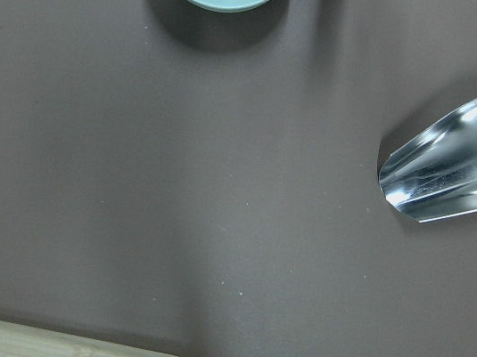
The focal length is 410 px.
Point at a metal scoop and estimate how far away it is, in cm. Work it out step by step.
Location: (458, 162)
Endpoints: (448, 114), (470, 213)
Apparent span = √((470 − 448)² + (213 − 114)²) = 101 px
Actual span ≈ 9.3 cm
Distance = focal length × actual span / apparent span = 410 × 9.3 / 101 = 37.8 cm
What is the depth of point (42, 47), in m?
0.377
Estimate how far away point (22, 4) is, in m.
0.376
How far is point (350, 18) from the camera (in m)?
0.395
